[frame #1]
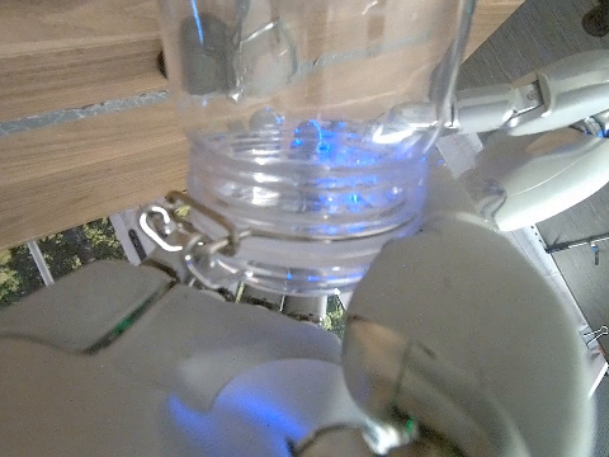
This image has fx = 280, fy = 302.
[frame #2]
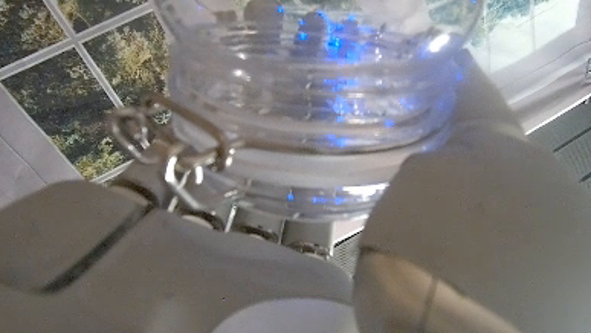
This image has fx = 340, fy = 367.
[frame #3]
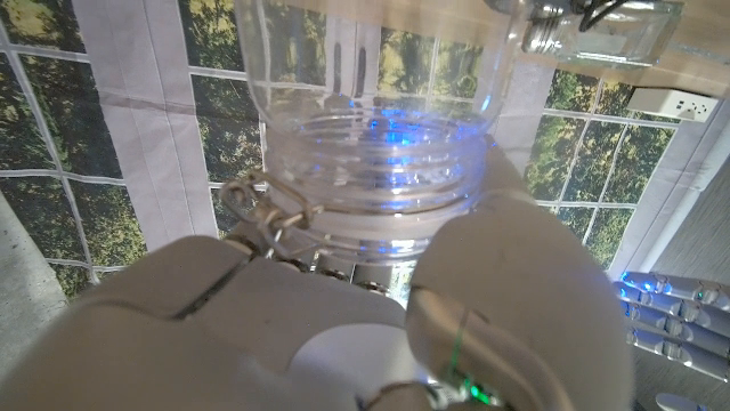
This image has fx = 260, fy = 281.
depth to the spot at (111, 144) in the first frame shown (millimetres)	370
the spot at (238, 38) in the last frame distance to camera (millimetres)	436
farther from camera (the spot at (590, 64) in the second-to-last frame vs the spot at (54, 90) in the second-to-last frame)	spot at (590, 64) in the second-to-last frame
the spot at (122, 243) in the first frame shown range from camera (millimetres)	510
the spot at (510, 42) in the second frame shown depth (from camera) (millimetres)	760
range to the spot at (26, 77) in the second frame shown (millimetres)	497
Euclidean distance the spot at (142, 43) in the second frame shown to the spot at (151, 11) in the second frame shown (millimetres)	47
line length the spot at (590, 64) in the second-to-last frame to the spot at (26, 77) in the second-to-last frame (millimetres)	1254
